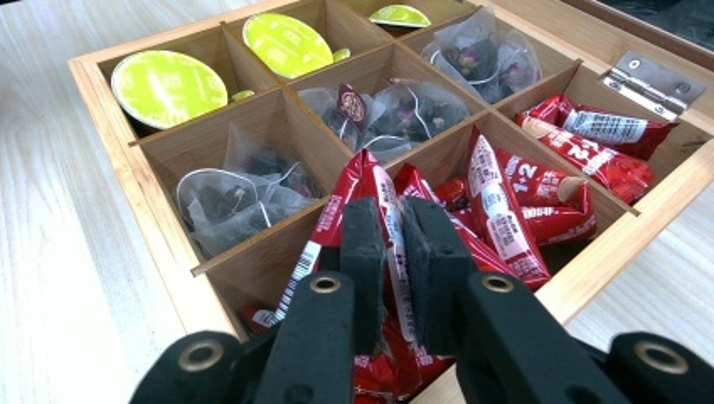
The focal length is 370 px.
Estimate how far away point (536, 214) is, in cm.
14.3
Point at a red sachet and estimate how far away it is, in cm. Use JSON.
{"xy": [634, 135], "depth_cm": 17.1}
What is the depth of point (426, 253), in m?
0.07
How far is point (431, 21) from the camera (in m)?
0.26
